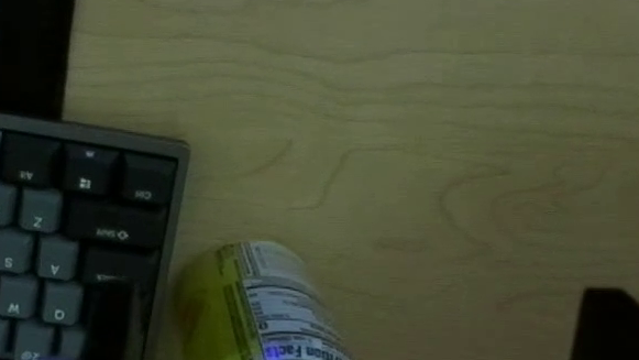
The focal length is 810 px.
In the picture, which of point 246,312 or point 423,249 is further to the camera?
point 423,249

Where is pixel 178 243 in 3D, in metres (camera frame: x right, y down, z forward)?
(-0.066, 0.030, 0.371)

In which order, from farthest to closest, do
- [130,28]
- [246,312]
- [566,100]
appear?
[566,100] > [130,28] > [246,312]

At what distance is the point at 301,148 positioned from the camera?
37.0cm

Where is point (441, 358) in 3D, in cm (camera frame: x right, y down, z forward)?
(6.0, 8.9, 40.9)

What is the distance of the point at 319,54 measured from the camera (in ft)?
1.19

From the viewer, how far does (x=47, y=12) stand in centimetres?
33.5

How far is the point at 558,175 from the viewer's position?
15.50 inches

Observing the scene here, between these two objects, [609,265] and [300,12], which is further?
[609,265]

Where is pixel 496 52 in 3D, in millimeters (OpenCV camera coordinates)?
(77, -56, 375)

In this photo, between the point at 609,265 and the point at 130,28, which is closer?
the point at 130,28

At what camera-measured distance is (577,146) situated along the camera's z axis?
0.39m

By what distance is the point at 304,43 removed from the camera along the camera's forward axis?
359mm

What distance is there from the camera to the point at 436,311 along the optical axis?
402mm

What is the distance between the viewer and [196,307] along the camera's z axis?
1.093 ft

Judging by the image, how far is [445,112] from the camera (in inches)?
14.87

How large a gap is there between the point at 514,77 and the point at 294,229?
0.12 m

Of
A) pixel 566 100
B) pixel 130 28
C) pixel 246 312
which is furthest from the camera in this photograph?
pixel 566 100

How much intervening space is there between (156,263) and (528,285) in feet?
0.60

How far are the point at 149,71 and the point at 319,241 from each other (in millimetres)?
112

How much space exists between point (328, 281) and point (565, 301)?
0.12 meters

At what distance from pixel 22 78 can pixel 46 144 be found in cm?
3.6

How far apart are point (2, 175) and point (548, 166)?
0.807 ft
